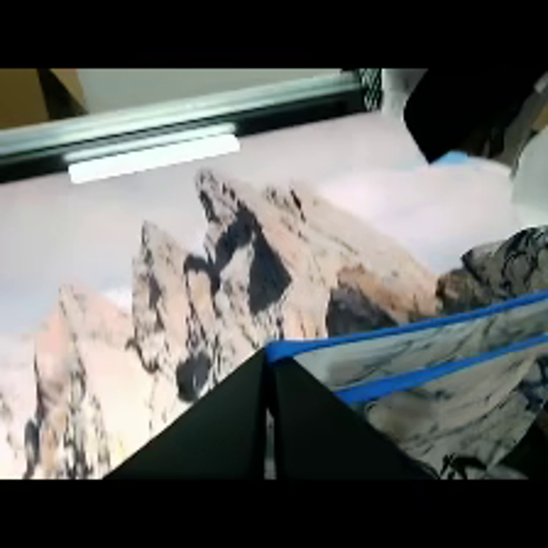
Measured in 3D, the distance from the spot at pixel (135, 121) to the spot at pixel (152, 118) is two centimetres.
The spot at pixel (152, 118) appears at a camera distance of seventy-five centimetres.
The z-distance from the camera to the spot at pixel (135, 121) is seventy-five centimetres.
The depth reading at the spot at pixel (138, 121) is seventy-five centimetres.
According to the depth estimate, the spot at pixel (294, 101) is seventy-eight centimetres from the camera.
